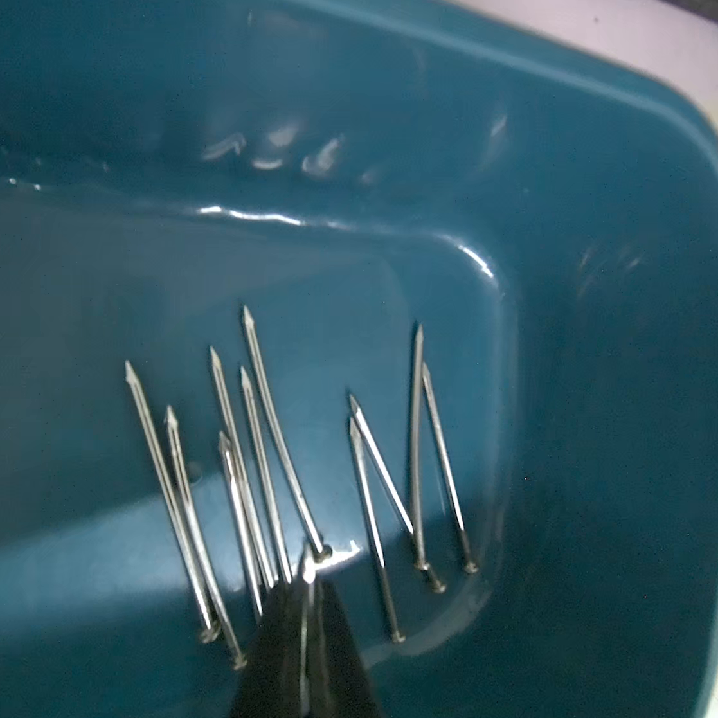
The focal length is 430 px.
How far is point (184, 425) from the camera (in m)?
0.112
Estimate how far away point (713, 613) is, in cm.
10.3
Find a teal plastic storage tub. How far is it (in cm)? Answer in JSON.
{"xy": [6, 184], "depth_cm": 9.1}
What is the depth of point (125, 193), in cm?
9.9
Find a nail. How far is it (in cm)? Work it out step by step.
Location: (207, 636)
Edges: (134, 371), (211, 641)
Size in pixels = √((211 − 134)² + (641 − 371)²) = 281 px
Real size ≈ 7.2 cm
Depth = focal length × real size / size in pixels = 430 × 7.2 / 281 = 11.0 cm
